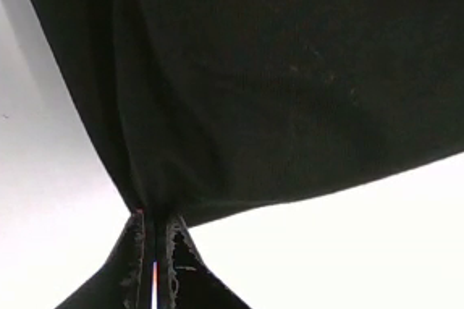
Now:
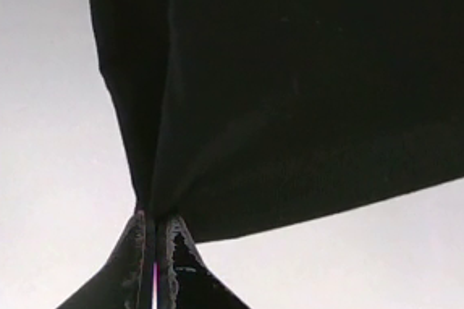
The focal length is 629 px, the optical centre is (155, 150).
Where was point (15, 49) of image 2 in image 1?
[33, 179]
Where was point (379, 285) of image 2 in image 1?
out of view
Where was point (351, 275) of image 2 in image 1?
out of view
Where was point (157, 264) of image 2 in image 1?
on the gripper
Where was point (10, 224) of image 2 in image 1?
out of view
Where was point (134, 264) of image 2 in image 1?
on the gripper
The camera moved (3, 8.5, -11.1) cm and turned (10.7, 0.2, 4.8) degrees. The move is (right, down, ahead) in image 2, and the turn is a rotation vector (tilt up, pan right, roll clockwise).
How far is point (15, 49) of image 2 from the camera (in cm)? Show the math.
Same point in image 1: (33, 179)
Lens distortion: small
Without the rotation = (33, 179) rotated by (-10.7, -0.2, -4.8) degrees = (35, 310)
Parallax in y = 310 - 49 = 261 px
Pixels from centre = 310 - 150 = 160 px
Depth = (focal length * move down - pixels from centre * move ahead) / parallax = (629 * 8.5 - 160 * (-11.1)) / 261 = (5346.5 - (-1776)) / 261 = 7122.5 / 261 = 27.3 cm
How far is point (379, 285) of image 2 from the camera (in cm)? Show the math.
Same point in image 1: out of view, so can't triangulate
Estimated depth ~ 34.9 cm
